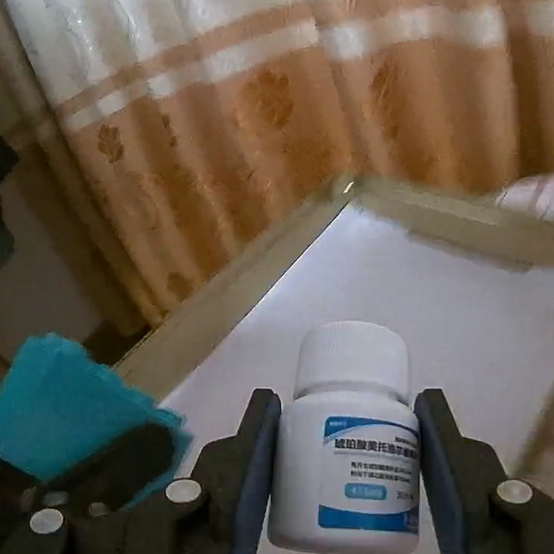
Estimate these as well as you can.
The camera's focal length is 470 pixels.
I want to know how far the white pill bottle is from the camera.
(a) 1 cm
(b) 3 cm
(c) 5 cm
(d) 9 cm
d
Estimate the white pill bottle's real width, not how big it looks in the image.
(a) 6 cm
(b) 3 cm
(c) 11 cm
b
